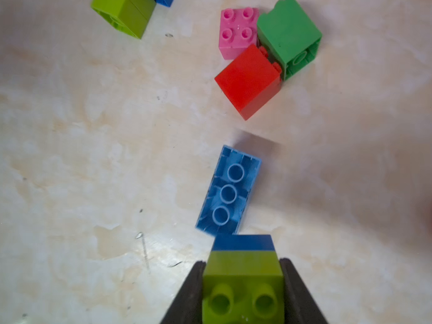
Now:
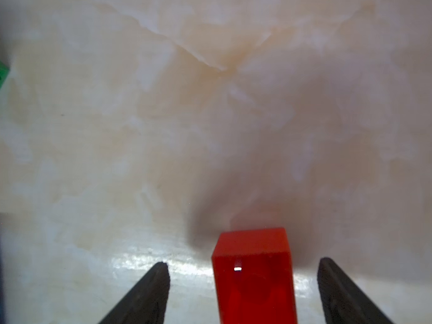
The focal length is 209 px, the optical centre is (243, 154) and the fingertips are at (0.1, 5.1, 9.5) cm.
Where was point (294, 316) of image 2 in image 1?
out of view
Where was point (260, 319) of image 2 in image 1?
out of view
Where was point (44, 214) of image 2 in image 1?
[304, 150]
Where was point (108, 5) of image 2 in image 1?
[394, 40]
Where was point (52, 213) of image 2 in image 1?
[310, 151]
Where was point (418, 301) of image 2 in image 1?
out of view
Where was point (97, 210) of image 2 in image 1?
[345, 158]
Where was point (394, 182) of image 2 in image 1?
out of view
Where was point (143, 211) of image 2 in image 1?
[380, 169]
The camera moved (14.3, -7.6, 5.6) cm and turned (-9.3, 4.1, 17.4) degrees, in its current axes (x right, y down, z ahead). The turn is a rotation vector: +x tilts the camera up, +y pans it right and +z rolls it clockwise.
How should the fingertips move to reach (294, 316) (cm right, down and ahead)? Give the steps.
Same point in image 1: out of view, so can't triangulate
Estimated depth ≈ 8.9 cm
Right of the camera ≈ 2.2 cm
Down from the camera ≈ 6.5 cm
Offset = (right, down, depth) − fingertips = (2.2, 6.5, 8.9) − (0.1, 5.1, 9.5) = (2.1, 1.4, -0.6) cm
Between the fingers? maybe
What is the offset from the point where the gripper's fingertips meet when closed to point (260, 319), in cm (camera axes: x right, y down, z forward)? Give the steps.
Same point in image 1: out of view, so can't triangulate
Estimated depth ≈ 9.1 cm
Right of the camera ≈ 0.7 cm
Down from the camera ≈ 6.7 cm
Offset = (right, down, depth) − fingertips = (0.7, 6.7, 9.1) − (0.1, 5.1, 9.5) = (0.6, 1.6, -0.4) cm
Between the fingers? maybe
